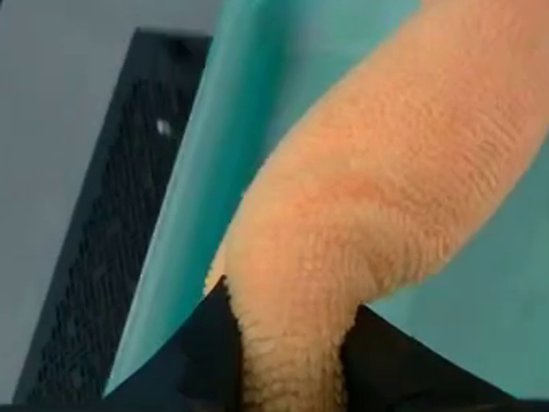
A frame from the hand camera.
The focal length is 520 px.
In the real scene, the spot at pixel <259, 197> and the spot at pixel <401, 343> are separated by 33 mm, point to point.
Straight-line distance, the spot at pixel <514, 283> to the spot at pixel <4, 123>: 1445 mm.
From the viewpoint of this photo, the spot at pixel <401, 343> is 75 mm away.
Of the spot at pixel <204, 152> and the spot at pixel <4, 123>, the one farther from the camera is the spot at pixel <4, 123>.
